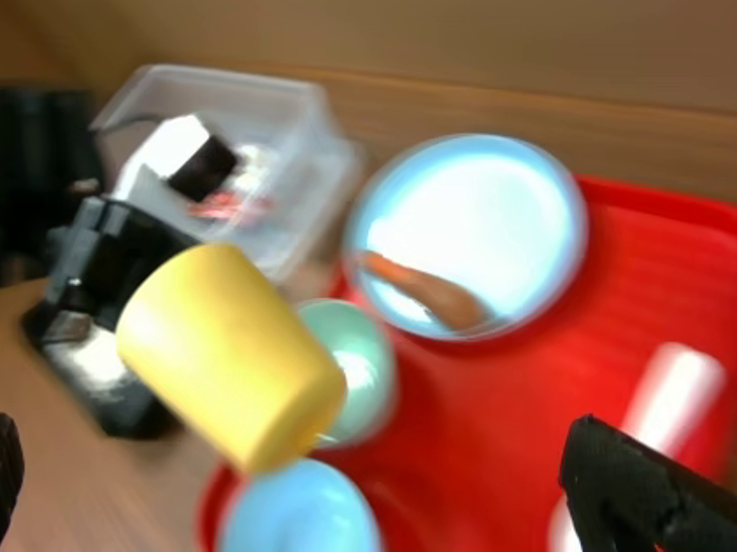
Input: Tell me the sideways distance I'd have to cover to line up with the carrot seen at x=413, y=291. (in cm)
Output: right 9.4
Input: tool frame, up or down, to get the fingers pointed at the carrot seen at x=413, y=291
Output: down
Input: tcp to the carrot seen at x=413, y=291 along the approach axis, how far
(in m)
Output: 0.325
